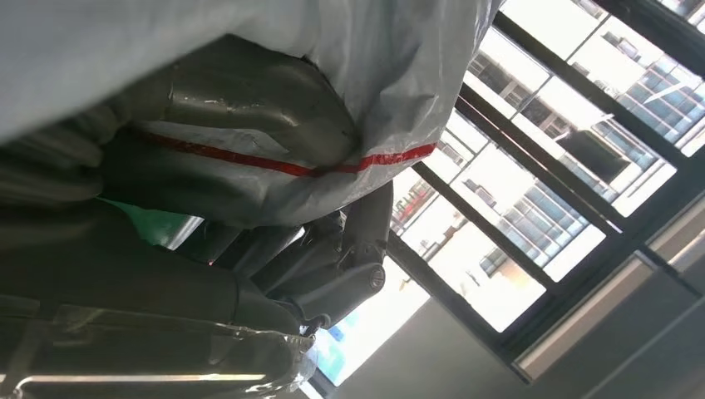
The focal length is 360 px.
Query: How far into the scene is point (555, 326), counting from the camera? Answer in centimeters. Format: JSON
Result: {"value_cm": 147.9}
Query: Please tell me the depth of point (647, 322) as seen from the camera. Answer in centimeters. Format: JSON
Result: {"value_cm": 132.0}
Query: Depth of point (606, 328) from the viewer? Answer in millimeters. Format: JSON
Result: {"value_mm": 1395}
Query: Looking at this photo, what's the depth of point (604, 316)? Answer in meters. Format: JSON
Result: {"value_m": 1.413}
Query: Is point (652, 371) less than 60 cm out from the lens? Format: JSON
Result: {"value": false}
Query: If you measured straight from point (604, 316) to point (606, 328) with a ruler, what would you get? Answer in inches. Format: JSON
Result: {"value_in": 1.9}
